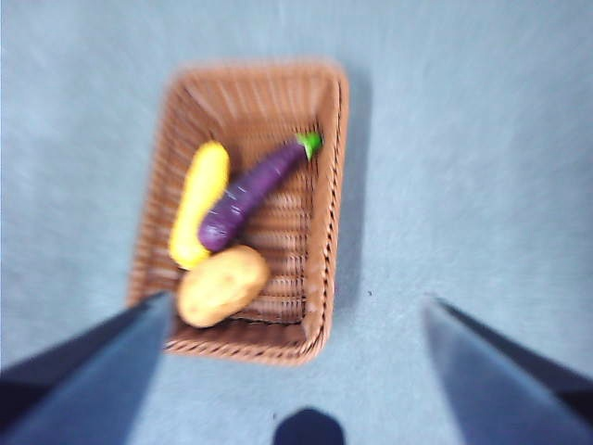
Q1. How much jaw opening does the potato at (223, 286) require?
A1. The potato at (223, 286) has a width of 54 mm.

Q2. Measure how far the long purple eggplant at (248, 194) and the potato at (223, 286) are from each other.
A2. The potato at (223, 286) lies at a distance from the long purple eggplant at (248, 194) of about 86 mm.

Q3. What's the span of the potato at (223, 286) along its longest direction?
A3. The span of the potato at (223, 286) along its longest direction is 90 mm.

